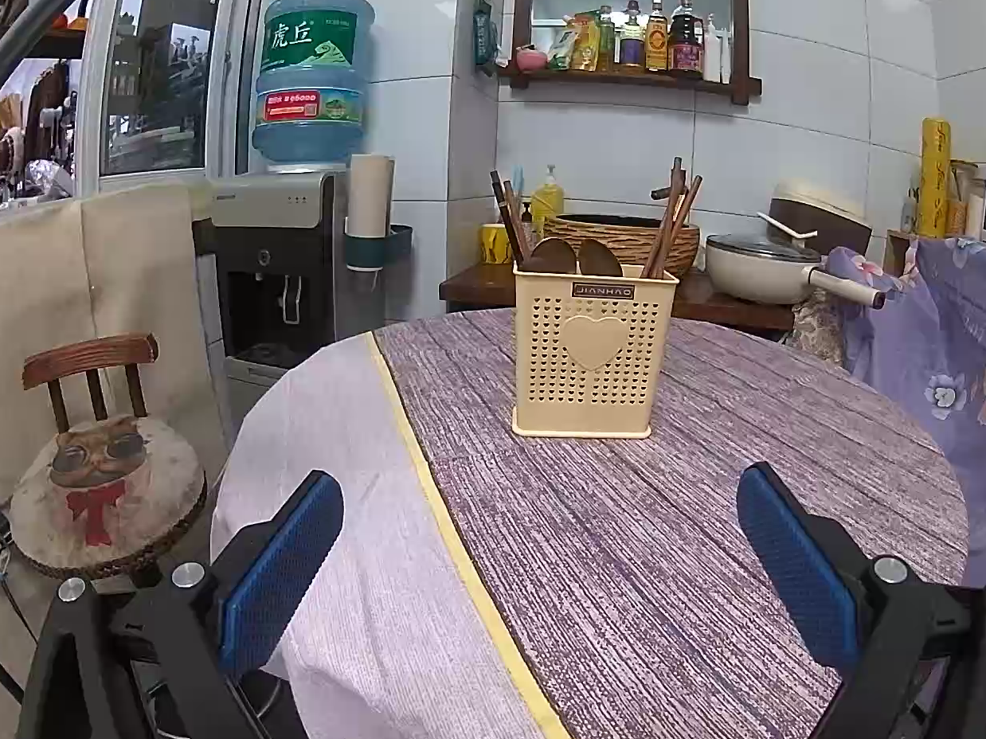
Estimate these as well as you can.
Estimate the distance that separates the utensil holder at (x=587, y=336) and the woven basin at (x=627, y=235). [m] about 0.644 m
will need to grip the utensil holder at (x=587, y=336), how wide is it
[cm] about 13.1 cm
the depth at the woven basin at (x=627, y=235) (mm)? about 1012 mm
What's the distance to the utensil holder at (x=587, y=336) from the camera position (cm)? about 42.0 cm
